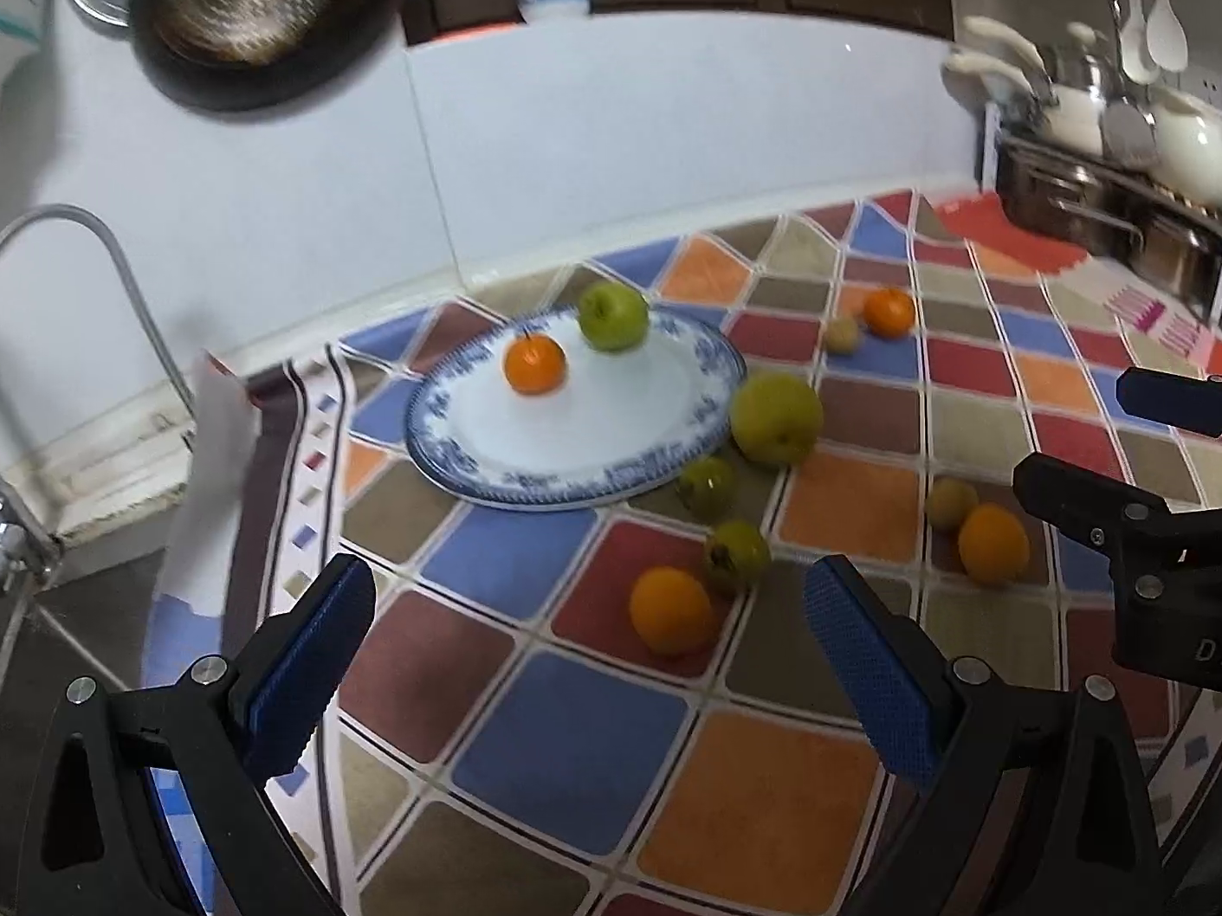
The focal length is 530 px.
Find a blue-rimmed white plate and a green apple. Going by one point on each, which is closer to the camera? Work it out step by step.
Blue-rimmed white plate: at (630, 416), depth ≈ 31.8 cm
Green apple: at (611, 310), depth ≈ 35.8 cm
Comparison: 31.8 < 35.8
Answer: blue-rimmed white plate
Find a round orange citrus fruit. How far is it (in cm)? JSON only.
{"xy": [669, 603], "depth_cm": 18.6}
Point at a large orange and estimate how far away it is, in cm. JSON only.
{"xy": [890, 314], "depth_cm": 33.5}
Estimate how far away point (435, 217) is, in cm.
39.3
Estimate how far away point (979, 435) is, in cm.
25.3
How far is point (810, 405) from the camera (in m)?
0.246
